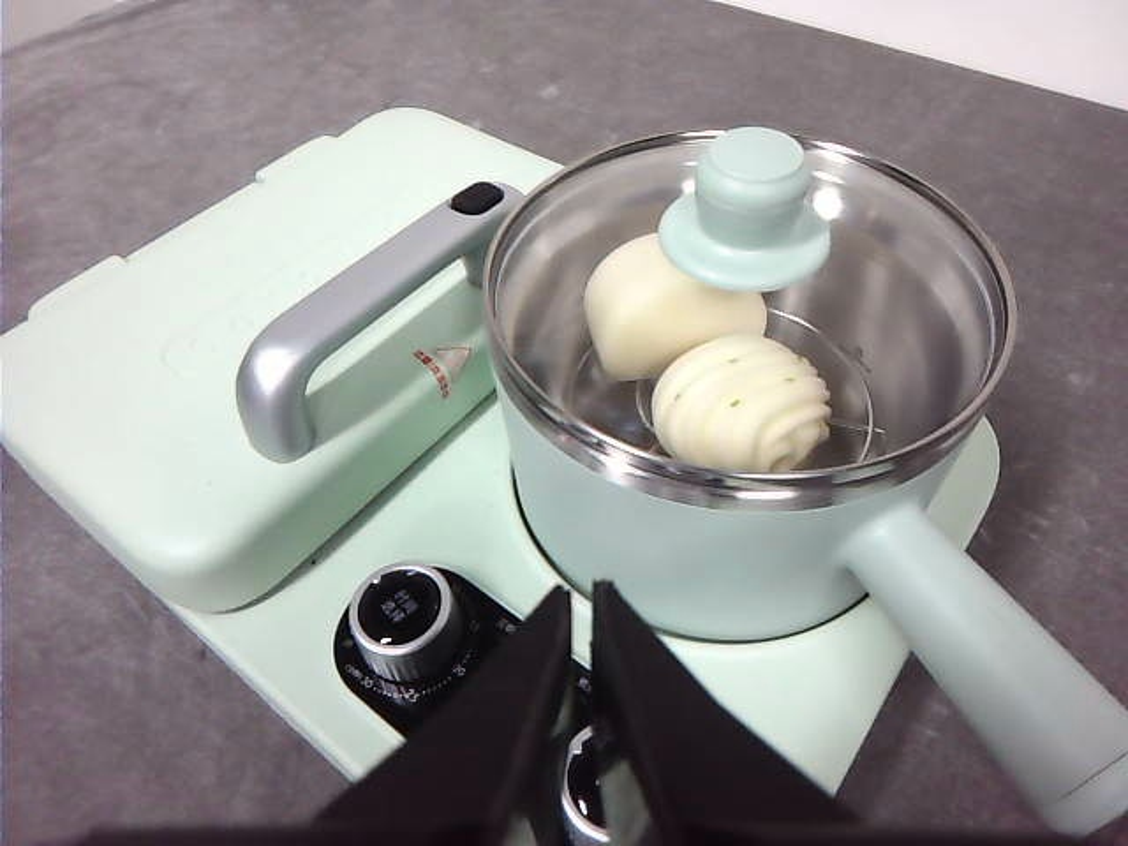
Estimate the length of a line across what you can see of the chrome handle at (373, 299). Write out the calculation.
Physical span ≈ 13.0 cm
Edge pixels: (246, 431), (486, 183)
Span in the image = √((486 − 246)² + (431 − 183)²) = 345 px
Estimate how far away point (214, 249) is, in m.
0.349
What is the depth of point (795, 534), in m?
0.210
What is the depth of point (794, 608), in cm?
24.7
